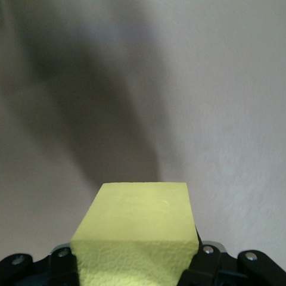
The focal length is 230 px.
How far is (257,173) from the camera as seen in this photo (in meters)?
0.215

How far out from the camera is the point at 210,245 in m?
0.114

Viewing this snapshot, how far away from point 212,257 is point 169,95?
14.6cm

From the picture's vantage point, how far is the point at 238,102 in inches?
8.17

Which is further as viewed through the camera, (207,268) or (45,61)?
(45,61)

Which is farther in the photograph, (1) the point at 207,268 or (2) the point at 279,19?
(2) the point at 279,19

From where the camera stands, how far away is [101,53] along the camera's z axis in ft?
0.703

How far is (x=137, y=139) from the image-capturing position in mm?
223

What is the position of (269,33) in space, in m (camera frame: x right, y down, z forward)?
(0.111, -0.097, 0.196)

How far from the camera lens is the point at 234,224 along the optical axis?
0.225m

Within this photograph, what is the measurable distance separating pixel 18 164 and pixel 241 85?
23.1 centimetres

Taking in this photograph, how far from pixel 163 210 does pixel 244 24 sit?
17.6cm

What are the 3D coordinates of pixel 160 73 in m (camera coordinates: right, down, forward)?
(0.016, -0.064, 0.211)

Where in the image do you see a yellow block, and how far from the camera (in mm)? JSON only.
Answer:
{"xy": [139, 221], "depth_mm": 121}

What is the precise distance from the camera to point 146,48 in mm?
209

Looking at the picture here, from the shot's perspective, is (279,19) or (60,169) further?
(60,169)

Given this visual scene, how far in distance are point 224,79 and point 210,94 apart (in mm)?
18

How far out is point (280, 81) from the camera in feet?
0.658
